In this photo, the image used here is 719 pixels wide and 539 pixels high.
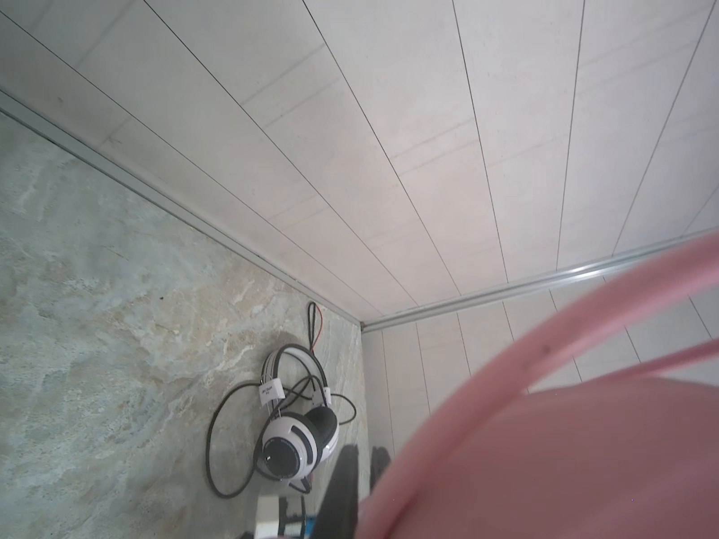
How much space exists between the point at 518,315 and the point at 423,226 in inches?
16.65

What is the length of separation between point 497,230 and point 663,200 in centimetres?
31.1

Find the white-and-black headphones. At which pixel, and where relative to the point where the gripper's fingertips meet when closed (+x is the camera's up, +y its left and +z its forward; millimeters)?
[297, 444], offset (-202, 96, 371)

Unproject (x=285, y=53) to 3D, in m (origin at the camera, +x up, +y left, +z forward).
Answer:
(0.226, 0.083, 0.351)

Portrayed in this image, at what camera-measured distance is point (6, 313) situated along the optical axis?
0.943ft

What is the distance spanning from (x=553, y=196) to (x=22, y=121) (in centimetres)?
78.2

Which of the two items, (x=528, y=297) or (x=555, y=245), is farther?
(x=528, y=297)

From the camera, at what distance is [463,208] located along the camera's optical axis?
23.21 inches

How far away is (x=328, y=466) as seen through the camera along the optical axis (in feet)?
2.123

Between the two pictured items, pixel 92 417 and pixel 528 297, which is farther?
pixel 528 297

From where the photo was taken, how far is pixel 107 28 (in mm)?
320

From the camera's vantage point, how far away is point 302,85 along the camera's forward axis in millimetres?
381

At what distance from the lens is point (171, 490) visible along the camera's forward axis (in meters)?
0.363

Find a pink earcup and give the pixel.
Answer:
[596,466]

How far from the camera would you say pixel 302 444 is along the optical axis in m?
0.466

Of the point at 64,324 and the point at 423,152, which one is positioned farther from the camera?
the point at 423,152

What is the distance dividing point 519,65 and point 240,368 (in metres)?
0.574

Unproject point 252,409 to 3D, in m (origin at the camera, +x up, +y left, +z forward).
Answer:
(-0.227, 0.185, 0.509)

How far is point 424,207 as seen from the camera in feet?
1.903
